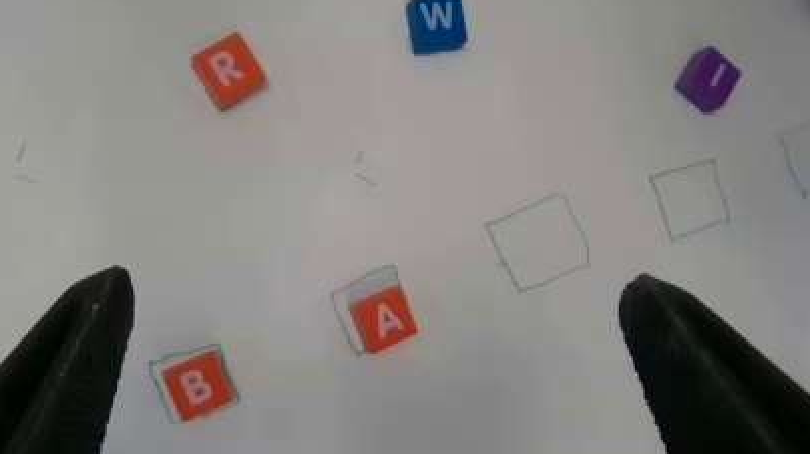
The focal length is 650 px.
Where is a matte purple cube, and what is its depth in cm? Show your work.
Position in the image: (710, 77)
Opposite edges: (691, 102), (724, 60)
Size in the image = sqrt((724 - 691)^2 + (102 - 60)^2) = 53 px
True size: about 3.3 cm
Depth = focal length * true size / size in the image = 650 * 3.3 / 53 = 40.5 cm
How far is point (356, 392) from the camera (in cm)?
38.2
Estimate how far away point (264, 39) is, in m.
0.369
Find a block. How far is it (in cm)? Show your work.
Position in the image: (228, 69)
Opposite edges: (213, 44), (244, 97)
Size in the image = sqrt((244 - 213)^2 + (97 - 44)^2) = 61 px
True size: about 3.2 cm
Depth = focal length * true size / size in the image = 650 * 3.2 / 61 = 34.1 cm
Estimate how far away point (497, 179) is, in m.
0.401
